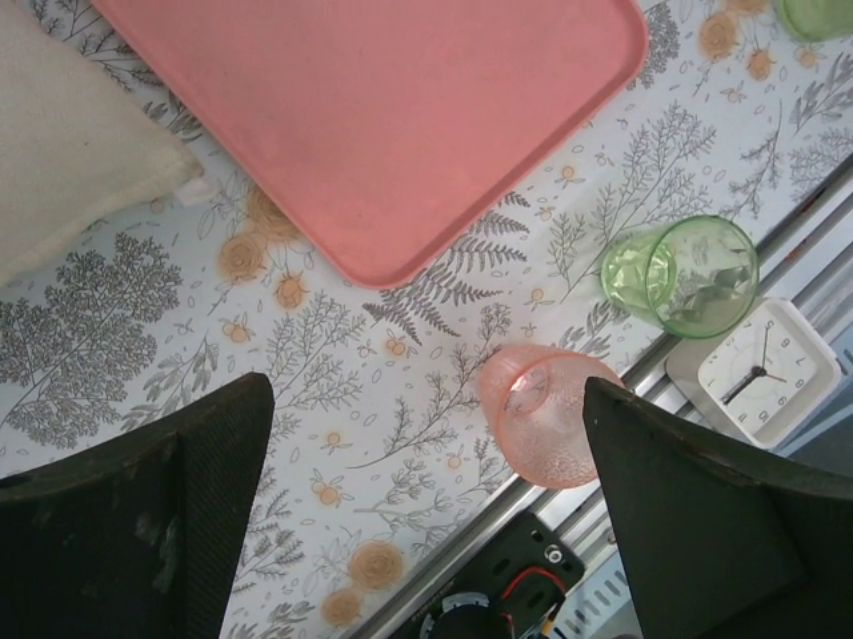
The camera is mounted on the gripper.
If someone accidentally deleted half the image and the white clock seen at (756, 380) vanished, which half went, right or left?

right

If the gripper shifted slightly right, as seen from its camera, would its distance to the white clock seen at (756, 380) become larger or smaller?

smaller

